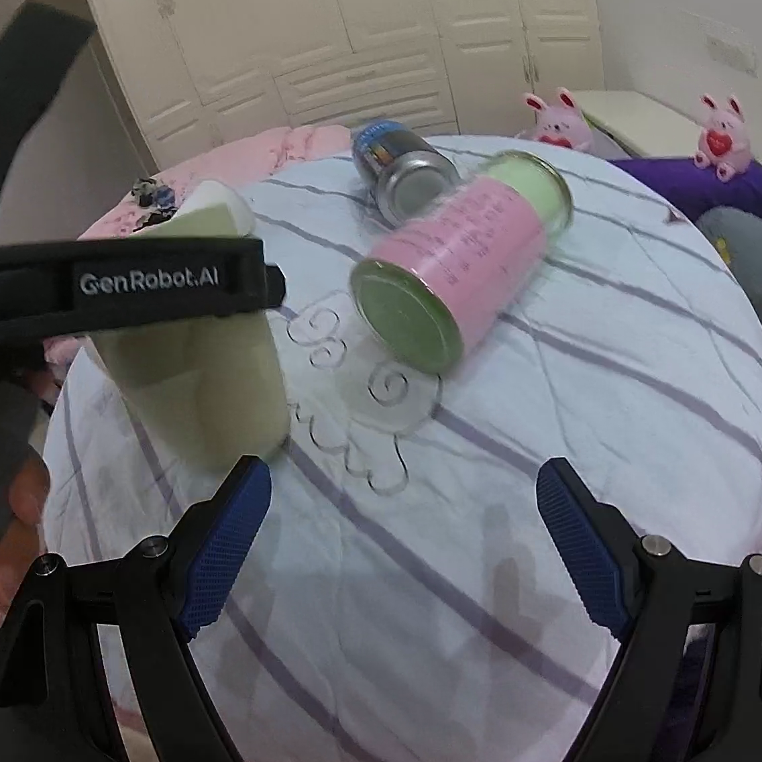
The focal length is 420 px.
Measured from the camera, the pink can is 16.4 cm away.
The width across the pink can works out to 5.7 cm.
